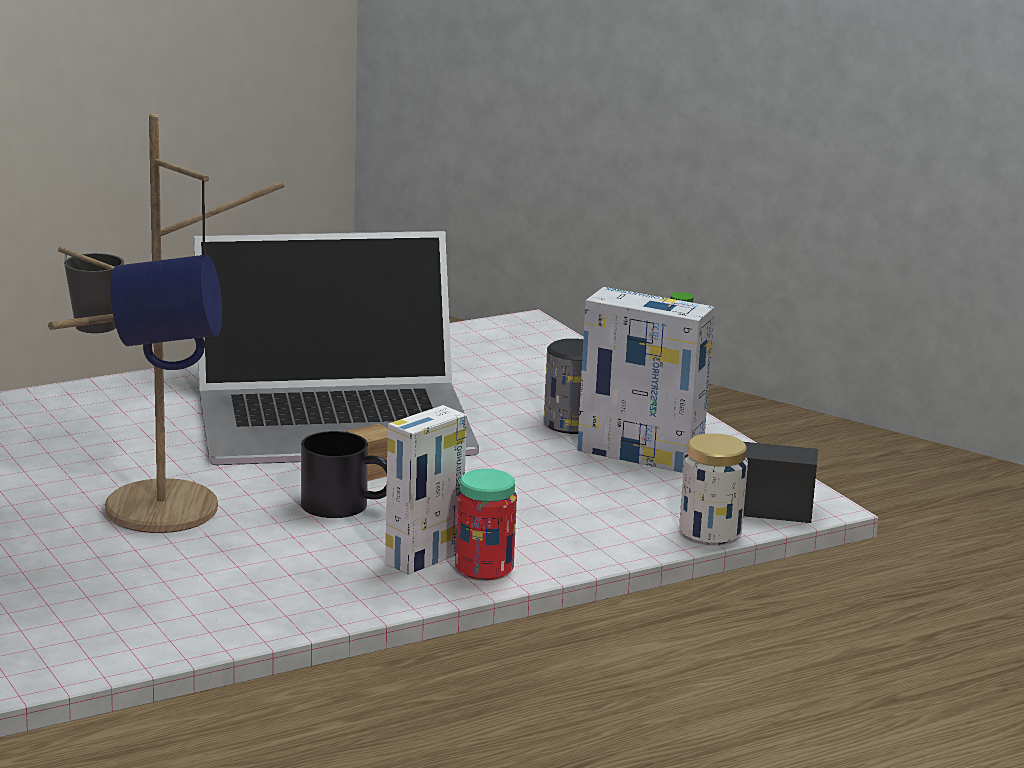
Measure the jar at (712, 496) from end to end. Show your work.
True size ≈ 13.1 cm
Endpoints: (709, 544), (718, 434)
Size in pixels = sqrt((718 - 709)^2 + (544 - 434)^2) = 110 px
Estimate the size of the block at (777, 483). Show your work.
True size ≈ 9.1 cm
Endpoints: (774, 519), (781, 445)
Size in pixels = sqrt((781 - 774)^2 + (519 - 445)^2) = 74 px
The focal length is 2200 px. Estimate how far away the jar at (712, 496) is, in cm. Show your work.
Distance = focal length * true size / size in pixels = 2200 * 13.1 / 110 = 262.0 cm
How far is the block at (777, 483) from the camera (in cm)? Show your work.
Distance = focal length * true size / size in pixels = 2200 * 9.1 / 74 = 270.5 cm
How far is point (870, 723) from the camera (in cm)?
407.9
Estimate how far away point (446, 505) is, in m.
2.510
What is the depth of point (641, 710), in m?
4.091
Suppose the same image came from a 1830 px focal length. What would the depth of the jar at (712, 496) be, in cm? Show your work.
Distance = focal length * true size / size in pixels = 1830 * 13.1 / 110 = 217.9 cm
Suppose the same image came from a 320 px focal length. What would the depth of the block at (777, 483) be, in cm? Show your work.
Distance = focal length * true size / size in pixels = 320 * 9.1 / 74 = 39.4 cm
